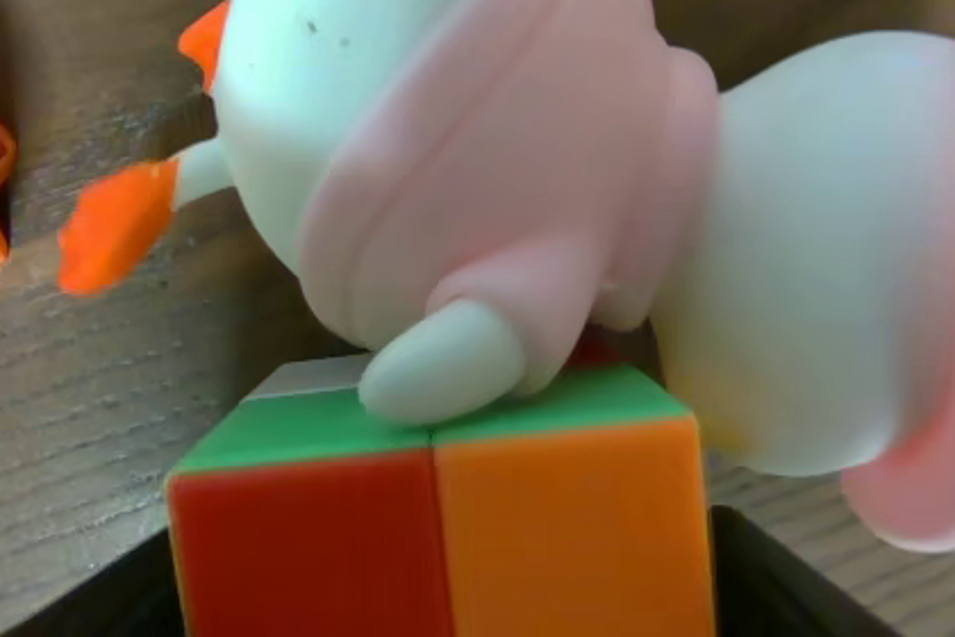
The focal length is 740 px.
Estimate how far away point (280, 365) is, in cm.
11.6
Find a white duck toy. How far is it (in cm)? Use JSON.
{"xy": [901, 251], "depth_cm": 7.0}
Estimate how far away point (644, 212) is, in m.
0.077
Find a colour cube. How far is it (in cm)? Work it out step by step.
Pixel: (467, 563)
Edges: (171, 530), (706, 530)
Span in pixels = 706 − 171 = 535 px
Real span ≈ 4.8 cm
Distance = focal length × real span / span in pixels = 740 × 4.8 / 535 = 6.6 cm
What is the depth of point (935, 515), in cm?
7.5
